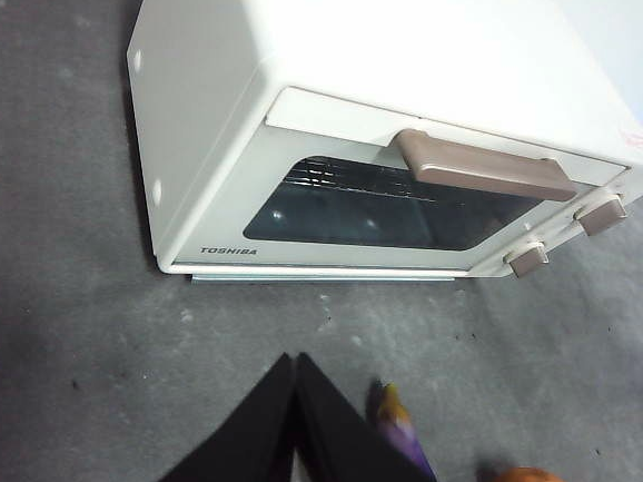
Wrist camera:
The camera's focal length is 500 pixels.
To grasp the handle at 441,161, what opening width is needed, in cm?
2.4 centimetres
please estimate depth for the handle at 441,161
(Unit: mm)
258 millimetres
